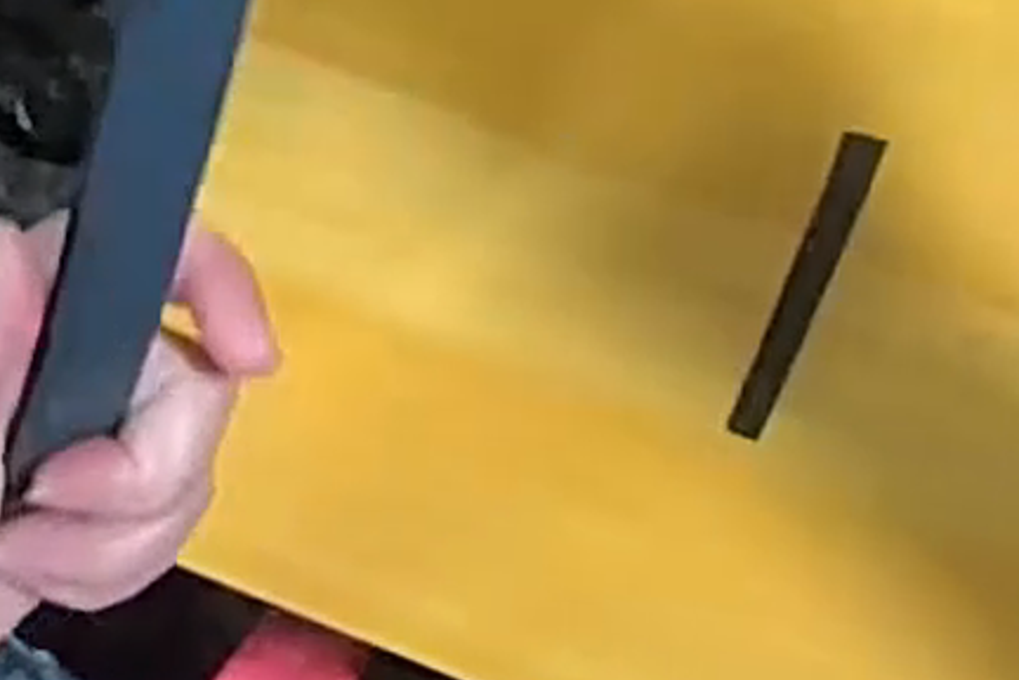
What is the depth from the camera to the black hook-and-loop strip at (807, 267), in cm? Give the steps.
Opposite edges: (868, 134), (743, 441)
True size parallel to the image plane ≈ 7.5 cm
Apparent size = √((868 − 743)² + (441 − 134)²) = 331 px
Focal length ≈ 1770 px
Distance from the camera = focal length × true size / apparent size = 1770 × 7.5 / 331 = 40.1 cm
